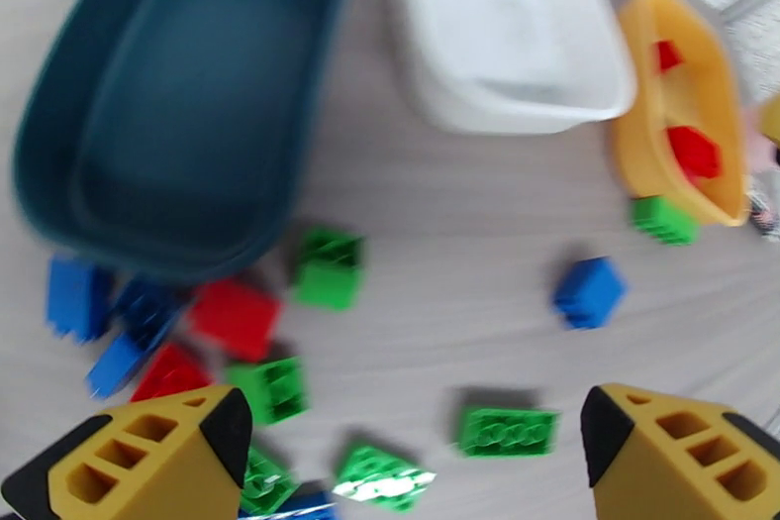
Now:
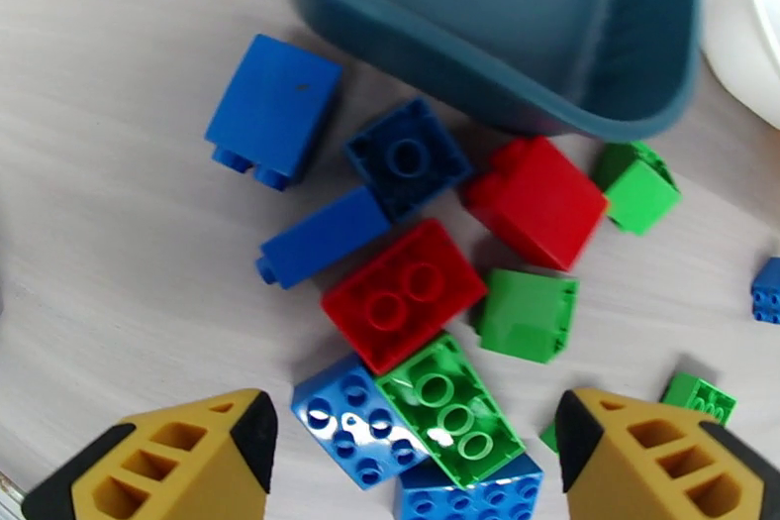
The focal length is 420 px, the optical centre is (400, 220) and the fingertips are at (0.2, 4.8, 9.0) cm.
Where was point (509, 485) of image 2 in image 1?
[306, 515]
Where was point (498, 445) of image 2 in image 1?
[275, 487]
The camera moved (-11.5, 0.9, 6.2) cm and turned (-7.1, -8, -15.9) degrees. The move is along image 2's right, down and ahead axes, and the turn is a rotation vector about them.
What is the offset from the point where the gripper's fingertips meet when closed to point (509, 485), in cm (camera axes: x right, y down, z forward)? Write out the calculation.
In image 1: (306, 515)
Lens distortion: too large to triangulate
Depth ≈ 14.8 cm
Right of the camera ≈ 4.7 cm
Down from the camera ≈ 11.5 cm
Offset = (right, down, depth) - fingertips = (4.7, 11.5, 14.8) - (0.2, 4.8, 9.0) = (4.5, 6.7, 5.8) cm
Would the fingertips close on that exact spot? no
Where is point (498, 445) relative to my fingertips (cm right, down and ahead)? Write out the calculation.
In image 1: (275, 487)
Lens distortion: too large to triangulate
Depth ≈ 14.5 cm
Right of the camera ≈ 3.9 cm
Down from the camera ≈ 9.0 cm
Offset = (right, down, depth) - fingertips = (3.9, 9.0, 14.5) - (0.2, 4.8, 9.0) = (3.7, 4.2, 5.5) cm
Would the fingertips close on that exact spot? no
